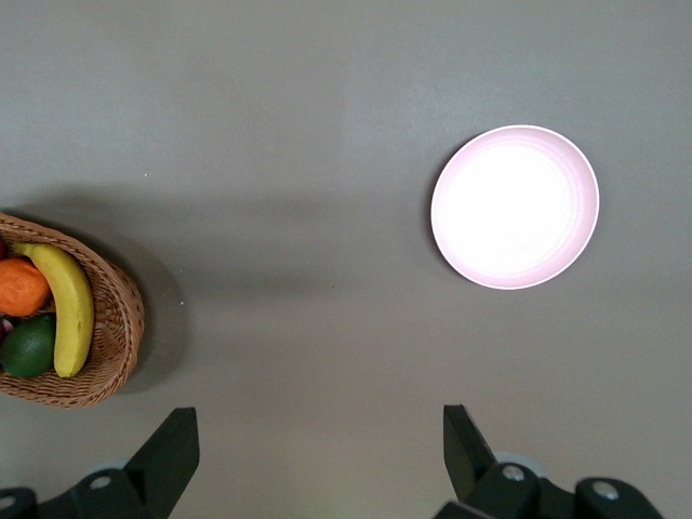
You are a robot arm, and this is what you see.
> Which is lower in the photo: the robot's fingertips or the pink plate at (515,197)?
The robot's fingertips are lower in the photo.
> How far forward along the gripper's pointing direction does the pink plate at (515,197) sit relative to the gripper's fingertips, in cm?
36.0 centimeters forward.
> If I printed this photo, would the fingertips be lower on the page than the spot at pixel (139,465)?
No.
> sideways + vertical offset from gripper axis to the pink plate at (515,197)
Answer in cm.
It's 21.9 centimeters to the right and 9.7 centimeters up in the gripper's frame.
